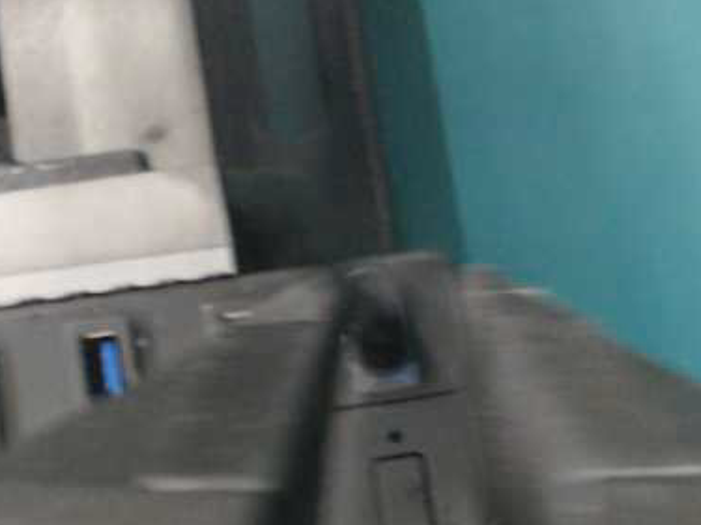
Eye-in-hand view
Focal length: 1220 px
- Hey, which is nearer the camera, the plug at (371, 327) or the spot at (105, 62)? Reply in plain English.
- That's the plug at (371, 327).
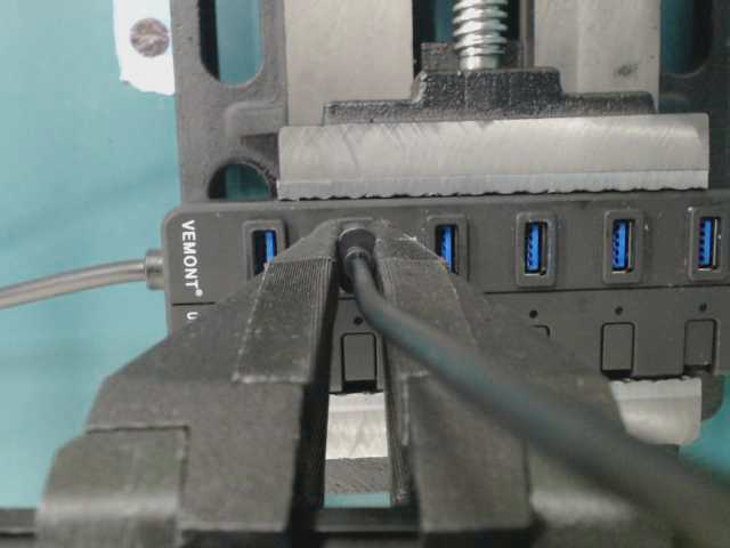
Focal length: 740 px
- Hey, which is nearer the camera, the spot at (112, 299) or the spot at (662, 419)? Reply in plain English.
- That's the spot at (662, 419).
